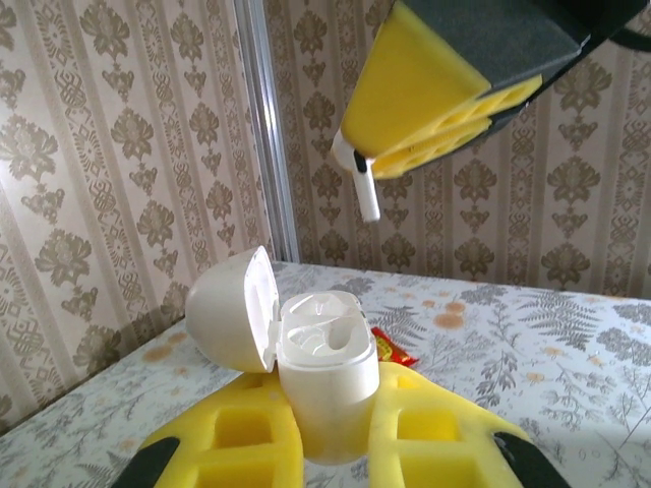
- the white charging case at (323, 378) depth estimate: 7.0 centimetres
- the spot at pixel (364, 282) camera depth: 70.1 centimetres
- lens-to-spot at pixel (390, 51) distance: 10.7 centimetres
- the spot at pixel (24, 315) depth from viewpoint: 45.9 centimetres
- distance from camera to the spot at pixel (243, 221): 78.5 centimetres
- distance to the spot at pixel (225, 45) minus distance to the spot at pixel (327, 403): 63.6 centimetres
- the spot at pixel (295, 377) depth from viewpoint: 7.2 centimetres
